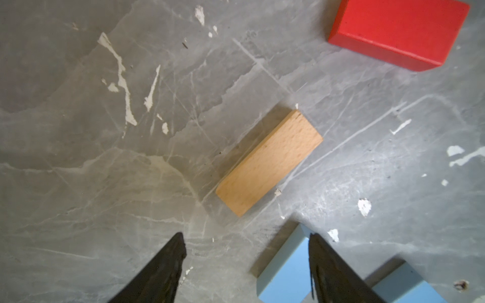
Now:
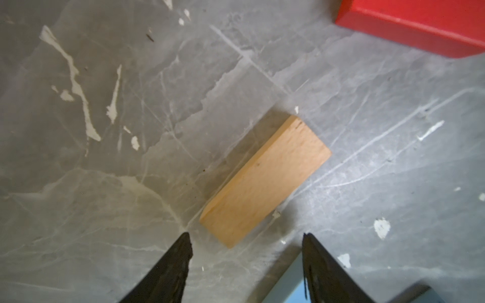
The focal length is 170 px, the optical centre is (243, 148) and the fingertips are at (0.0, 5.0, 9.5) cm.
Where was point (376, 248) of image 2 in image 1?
[360, 224]
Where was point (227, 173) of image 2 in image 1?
[239, 156]
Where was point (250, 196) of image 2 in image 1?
[258, 172]
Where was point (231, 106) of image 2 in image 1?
[245, 101]
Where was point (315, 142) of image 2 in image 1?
[311, 130]
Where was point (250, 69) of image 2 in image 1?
[261, 73]
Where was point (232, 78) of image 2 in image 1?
[247, 79]
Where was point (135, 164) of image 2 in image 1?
[163, 146]
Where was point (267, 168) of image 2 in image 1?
[272, 150]
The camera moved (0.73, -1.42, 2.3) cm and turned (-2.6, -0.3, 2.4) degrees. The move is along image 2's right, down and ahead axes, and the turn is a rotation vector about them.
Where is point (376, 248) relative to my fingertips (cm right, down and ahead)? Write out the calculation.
In image 1: (360, 224)
Lens distortion: small
With the camera's turn undone = (360, 224) rotated by (2.6, 0.3, -2.4) degrees = (362, 210)
Shift in y = 210 - 248 = -38 px
Pixels from centre = 210 - 148 = 62 px
Depth = (focal length * move down - pixels from centre * move ahead) / shift = (170 * (-1.42) - 62 * 2.3) / (-38) = (-241.4 - 142.6) / (-38) = -384 / (-38) = 10.1 cm
Right of the camera ~ 8.0 cm
Down from the camera ~ 5.6 cm
From the fingertips = (right, down, depth) - fingertips = (8.0, 5.6, 10.1) - (0.0, 5.0, 9.5) = (8.0, 0.6, 0.6) cm
Would closing now pinch that exact spot? no
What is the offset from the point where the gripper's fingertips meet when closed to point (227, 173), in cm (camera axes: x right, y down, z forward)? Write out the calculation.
In image 1: (239, 156)
Lens distortion: small
With the camera's turn undone = (239, 156) rotated by (2.6, 0.3, -2.4) degrees = (240, 148)
Shift in y = 148 - 173 = -25 px
Pixels from centre = 148 - 148 = 0 px
Depth = (focal length * move down - pixels from centre * move ahead) / shift = (170 * (-1.42) - 0 * 2.3) / (-25) = (-241.4 - 0) / (-25) = -241.4 / (-25) = 9.7 cm
Right of the camera = (x - centre x) * depth / focal length = (227 - 243) * 9.7 / 170 = -0.9 cm
Down from the camera = (y - centre y) * depth / focal length = (173 - 148) * 9.7 / 170 = 1.4 cm
From the fingertips = (right, down, depth) - fingertips = (-0.9, 1.4, 9.7) - (0.0, 5.0, 9.5) = (-0.9, -3.6, 0.2) cm
Would closing now pinch that exact spot? no
